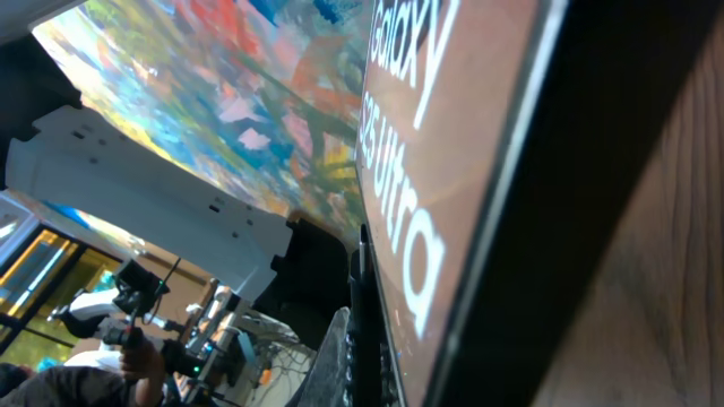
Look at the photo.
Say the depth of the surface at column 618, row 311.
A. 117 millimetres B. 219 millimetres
B
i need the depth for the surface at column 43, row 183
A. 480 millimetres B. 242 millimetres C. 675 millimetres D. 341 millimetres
B
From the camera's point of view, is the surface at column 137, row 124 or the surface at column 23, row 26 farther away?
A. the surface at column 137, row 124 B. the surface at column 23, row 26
A
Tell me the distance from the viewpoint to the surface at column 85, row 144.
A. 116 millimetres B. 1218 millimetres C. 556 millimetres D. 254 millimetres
D
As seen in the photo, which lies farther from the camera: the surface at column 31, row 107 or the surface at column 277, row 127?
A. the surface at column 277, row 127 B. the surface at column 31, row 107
A
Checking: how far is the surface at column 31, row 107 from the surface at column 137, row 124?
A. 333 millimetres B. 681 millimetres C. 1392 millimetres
C
